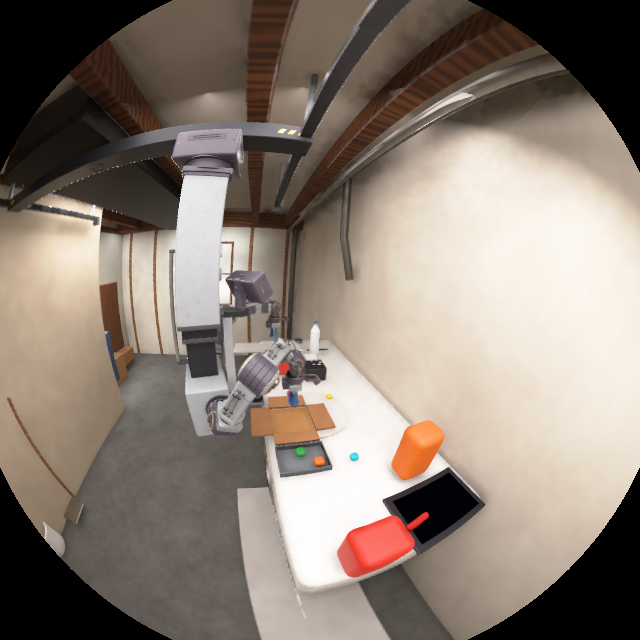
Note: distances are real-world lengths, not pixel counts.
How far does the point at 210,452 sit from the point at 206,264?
1788 millimetres

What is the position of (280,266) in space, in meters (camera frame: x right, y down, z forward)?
(-0.662, -0.897, 3.443)

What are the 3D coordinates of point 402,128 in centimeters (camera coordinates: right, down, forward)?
(29.2, -67.8, 49.3)

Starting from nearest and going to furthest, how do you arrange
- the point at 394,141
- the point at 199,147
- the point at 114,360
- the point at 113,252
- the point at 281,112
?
1. the point at 199,147
2. the point at 394,141
3. the point at 281,112
4. the point at 114,360
5. the point at 113,252

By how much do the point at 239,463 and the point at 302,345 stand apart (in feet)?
4.003

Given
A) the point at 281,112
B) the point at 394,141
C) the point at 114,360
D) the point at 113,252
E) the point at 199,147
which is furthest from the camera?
the point at 113,252

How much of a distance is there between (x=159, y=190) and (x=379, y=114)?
4.638 feet

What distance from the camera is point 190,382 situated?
24.74 inches

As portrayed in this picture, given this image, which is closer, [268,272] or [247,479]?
[247,479]

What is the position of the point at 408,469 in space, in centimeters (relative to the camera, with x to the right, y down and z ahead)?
(29.1, 49.1, 53.5)

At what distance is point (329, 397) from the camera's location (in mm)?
1062

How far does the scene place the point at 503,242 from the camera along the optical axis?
0.451 meters

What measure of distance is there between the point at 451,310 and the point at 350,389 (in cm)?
73.4

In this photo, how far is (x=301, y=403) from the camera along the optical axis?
98.6 centimetres

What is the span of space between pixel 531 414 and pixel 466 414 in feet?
0.858

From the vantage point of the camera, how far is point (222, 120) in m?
0.720

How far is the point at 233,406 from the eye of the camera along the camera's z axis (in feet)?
1.644

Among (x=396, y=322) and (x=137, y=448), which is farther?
(x=137, y=448)

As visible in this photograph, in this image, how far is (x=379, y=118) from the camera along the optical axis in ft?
1.810

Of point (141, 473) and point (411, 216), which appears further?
point (141, 473)

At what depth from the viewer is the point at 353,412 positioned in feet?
3.200

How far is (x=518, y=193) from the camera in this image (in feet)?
1.157

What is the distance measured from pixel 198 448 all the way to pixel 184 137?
7.277 ft
